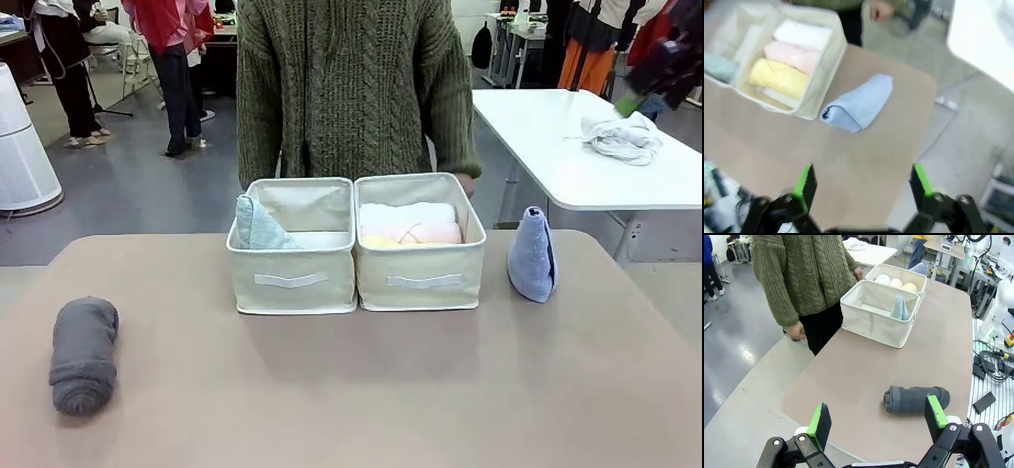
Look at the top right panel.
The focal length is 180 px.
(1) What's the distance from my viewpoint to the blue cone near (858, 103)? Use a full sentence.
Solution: Relative to the camera, the blue cone near (858, 103) sits at a depth of 37.9 cm.
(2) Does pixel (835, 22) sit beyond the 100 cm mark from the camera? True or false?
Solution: false
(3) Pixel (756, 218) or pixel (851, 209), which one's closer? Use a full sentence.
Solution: Of pixel (851, 209) and pixel (756, 218), nearest the camera position is pixel (756, 218).
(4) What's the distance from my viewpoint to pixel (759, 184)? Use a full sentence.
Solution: From the look of it, pixel (759, 184) is 50.5 cm from the camera.
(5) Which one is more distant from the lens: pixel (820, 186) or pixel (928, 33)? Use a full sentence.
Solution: Comparing how far pixel (820, 186) and pixel (928, 33) are from the camera, the farther is pixel (928, 33).
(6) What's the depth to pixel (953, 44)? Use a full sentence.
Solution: The distance between the lens and pixel (953, 44) is 54.2 cm.
